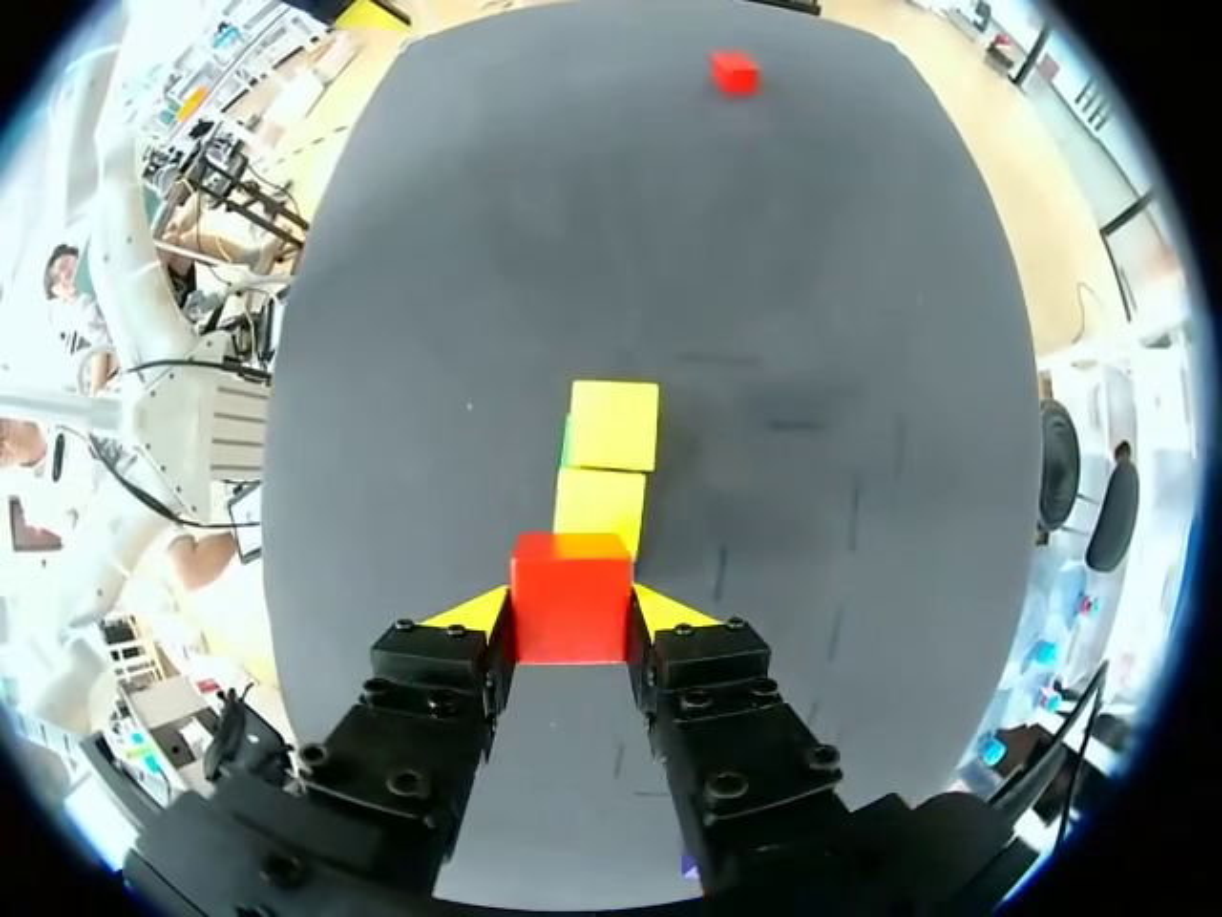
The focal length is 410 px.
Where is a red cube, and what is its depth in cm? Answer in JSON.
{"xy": [569, 581], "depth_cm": 9.3}
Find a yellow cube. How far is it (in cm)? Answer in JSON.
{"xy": [613, 415], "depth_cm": 14.0}
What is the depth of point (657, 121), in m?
0.235
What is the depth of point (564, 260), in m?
0.240
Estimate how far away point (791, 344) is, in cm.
21.2
